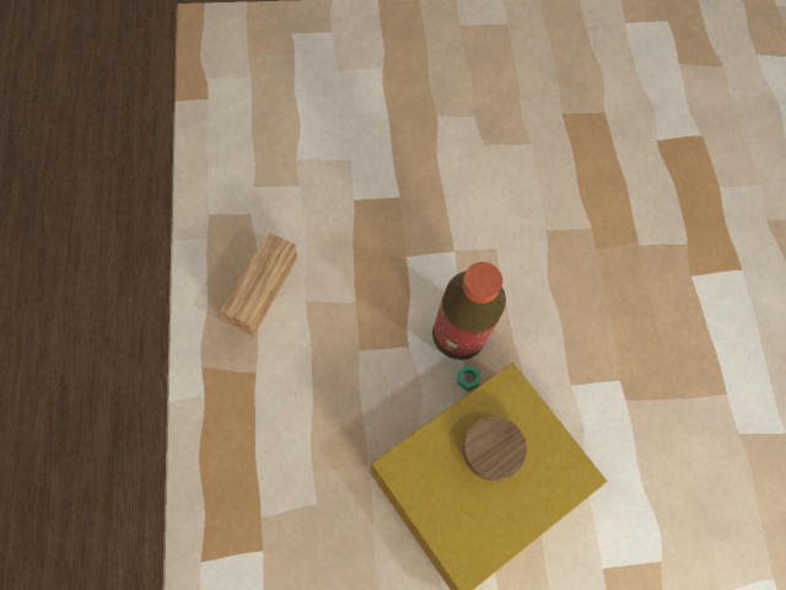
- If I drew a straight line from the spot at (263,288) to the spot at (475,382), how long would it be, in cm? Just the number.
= 21.2
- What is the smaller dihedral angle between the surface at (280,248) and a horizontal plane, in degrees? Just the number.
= 0
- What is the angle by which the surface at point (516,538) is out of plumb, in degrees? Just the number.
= 90
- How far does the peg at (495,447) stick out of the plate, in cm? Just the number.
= 1.3
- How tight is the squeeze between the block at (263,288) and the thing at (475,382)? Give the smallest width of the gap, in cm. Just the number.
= 18.6
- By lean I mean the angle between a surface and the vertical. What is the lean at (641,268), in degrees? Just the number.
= 90
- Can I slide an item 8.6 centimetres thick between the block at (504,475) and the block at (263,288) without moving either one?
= Yes
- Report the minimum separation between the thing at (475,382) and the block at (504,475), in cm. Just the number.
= 0.6
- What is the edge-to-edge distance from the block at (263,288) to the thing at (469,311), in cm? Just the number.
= 14.7
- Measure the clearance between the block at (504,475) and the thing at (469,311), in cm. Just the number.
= 3.0
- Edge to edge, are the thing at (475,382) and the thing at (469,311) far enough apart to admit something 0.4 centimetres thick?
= Yes
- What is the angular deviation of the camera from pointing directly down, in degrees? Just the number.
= 22
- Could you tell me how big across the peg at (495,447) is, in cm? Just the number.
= 5.0
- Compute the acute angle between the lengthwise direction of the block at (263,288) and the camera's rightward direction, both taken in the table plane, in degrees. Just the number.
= 65
